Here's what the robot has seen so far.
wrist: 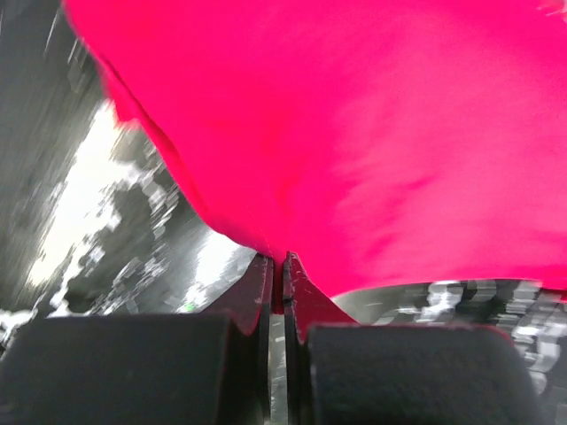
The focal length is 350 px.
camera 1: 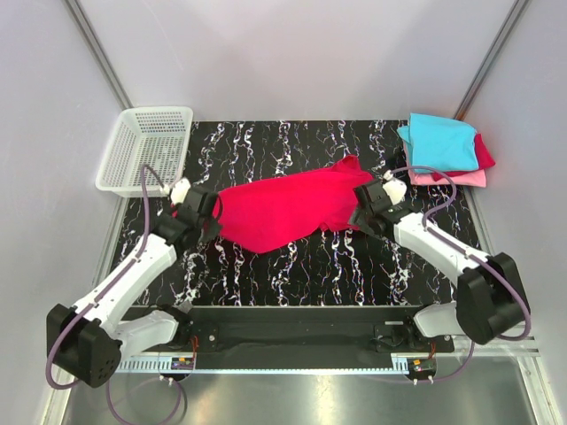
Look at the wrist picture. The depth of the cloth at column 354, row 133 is 25.1 centimetres.
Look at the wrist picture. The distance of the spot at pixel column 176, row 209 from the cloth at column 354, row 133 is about 13.8 centimetres.
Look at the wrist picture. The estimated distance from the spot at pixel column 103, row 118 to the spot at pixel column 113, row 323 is 21.7 centimetres.
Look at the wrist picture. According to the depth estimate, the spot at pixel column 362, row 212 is 27.6 centimetres from the camera.
